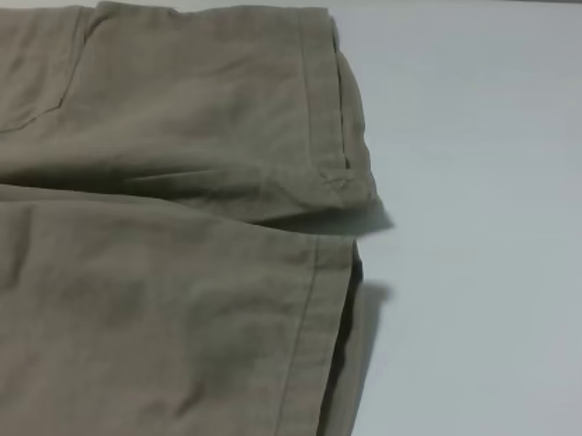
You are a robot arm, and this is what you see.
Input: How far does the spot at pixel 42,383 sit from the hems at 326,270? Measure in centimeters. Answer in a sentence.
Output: The estimated distance from the spot at pixel 42,383 to the hems at 326,270 is 15.8cm.
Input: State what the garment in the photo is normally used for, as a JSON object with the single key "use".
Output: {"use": "being worn as clothing"}
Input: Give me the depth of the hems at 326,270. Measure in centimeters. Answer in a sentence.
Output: From where the picture was taken, the hems at 326,270 is about 45.3cm away.
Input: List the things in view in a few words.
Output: Brownish-grey fabric garment, white surface
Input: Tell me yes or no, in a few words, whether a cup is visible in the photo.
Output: No, there is no cup.
